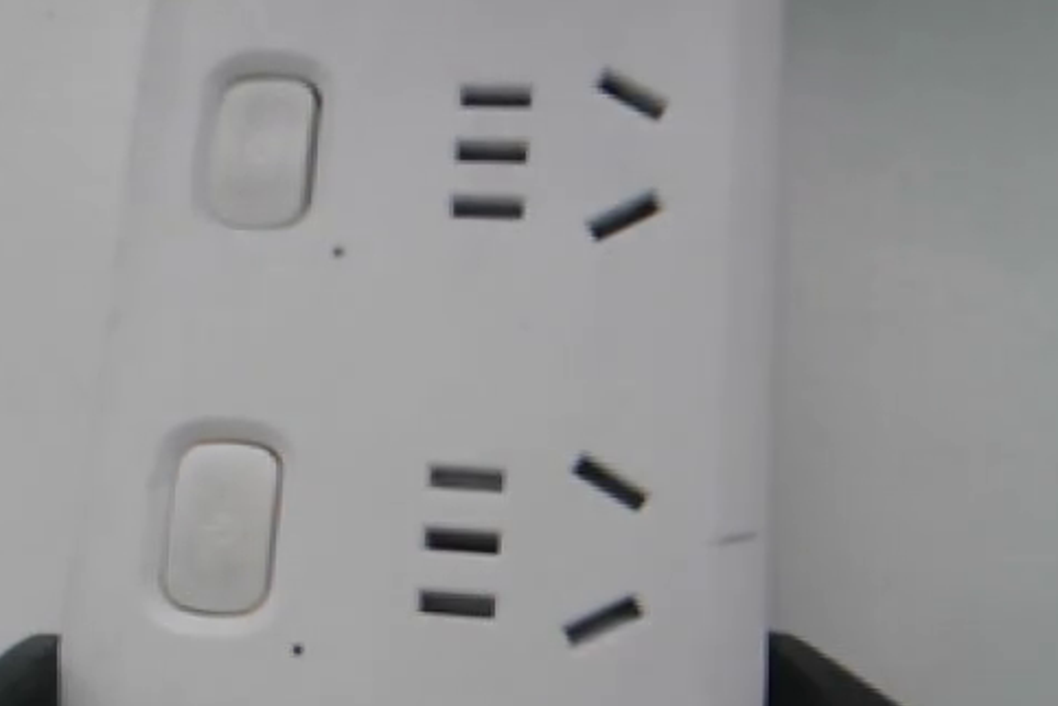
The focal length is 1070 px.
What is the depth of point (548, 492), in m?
0.11
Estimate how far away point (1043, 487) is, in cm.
13.2
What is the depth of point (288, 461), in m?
0.11
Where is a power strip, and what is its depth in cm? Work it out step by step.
Position in the image: (415, 608)
Edges: (104, 430), (766, 446)
Apparent size = √((766 - 104)² + (446 - 430)²) = 662 px
True size ≈ 6.8 cm
Distance from the camera = focal length · true size / apparent size = 1070 · 6.8 / 662 = 11.0 cm
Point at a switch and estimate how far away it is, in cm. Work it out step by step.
Position in the image: (228, 481)
Edges: (214, 611), (230, 443)
Apparent size = √((230 - 214)² + (611 - 443)²) = 169 px
True size ≈ 1.7 cm
Distance from the camera = focal length · true size / apparent size = 1070 · 1.7 / 169 = 10.8 cm
